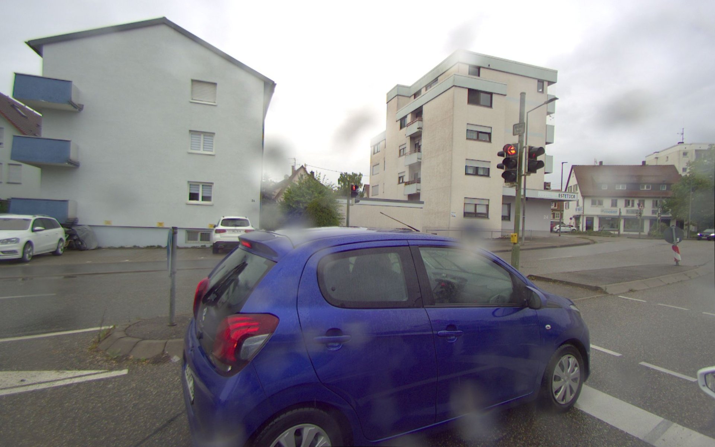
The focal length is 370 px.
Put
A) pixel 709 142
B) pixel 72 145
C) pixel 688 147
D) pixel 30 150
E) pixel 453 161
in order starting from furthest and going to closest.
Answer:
1. pixel 688 147
2. pixel 709 142
3. pixel 453 161
4. pixel 72 145
5. pixel 30 150

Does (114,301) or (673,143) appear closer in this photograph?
(114,301)

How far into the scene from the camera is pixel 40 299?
639 centimetres

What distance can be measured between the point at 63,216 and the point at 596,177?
77737 mm

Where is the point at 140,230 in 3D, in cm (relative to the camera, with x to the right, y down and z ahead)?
(-1130, 20, 1889)

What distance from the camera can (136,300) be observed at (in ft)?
61.7

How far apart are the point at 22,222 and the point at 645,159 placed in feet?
321

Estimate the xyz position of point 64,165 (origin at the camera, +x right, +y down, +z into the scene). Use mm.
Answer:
(-14238, -2811, 17681)

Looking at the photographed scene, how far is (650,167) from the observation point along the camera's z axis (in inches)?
2729

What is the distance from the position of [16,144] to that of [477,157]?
28.5 m

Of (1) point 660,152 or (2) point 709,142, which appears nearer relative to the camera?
(2) point 709,142

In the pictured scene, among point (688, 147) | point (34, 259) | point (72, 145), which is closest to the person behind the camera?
point (34, 259)

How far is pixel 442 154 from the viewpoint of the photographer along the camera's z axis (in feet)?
99.2

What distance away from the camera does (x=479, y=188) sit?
3021 centimetres

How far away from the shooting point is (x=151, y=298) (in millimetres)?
18822

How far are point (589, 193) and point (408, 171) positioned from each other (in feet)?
161

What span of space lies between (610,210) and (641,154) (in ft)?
73.1

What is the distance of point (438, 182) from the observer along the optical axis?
30644mm

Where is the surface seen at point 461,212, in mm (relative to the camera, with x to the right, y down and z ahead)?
(8201, -1066, 29735)

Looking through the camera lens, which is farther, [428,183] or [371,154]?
[371,154]

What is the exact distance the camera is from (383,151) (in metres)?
47.5

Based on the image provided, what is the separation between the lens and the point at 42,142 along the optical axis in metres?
16.5

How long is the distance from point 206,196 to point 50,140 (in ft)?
25.0
